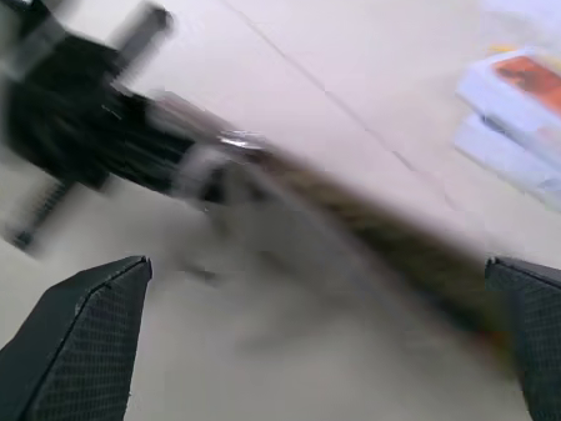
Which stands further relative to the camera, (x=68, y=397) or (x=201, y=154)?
(x=201, y=154)

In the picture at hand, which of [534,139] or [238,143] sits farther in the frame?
[534,139]

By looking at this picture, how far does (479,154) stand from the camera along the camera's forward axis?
0.38m

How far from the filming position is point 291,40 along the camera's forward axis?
1.456 ft

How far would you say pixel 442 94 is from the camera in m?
0.43

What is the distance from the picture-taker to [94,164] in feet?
0.68

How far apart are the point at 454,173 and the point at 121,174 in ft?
0.79

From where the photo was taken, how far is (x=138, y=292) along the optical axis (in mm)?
93

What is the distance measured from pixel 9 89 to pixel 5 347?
15.6cm

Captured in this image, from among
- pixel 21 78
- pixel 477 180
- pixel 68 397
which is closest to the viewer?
pixel 68 397

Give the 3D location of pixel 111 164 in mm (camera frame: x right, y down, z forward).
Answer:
(-71, -19, 208)

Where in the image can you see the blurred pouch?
[360, 232]

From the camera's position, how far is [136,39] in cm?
21.3

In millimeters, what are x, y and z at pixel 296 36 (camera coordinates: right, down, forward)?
(15, -157, 452)

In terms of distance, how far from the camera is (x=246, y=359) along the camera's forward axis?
0.690ft

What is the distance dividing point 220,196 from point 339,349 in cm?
8.7

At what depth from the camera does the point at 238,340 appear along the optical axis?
215 millimetres

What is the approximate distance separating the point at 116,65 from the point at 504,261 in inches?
6.61
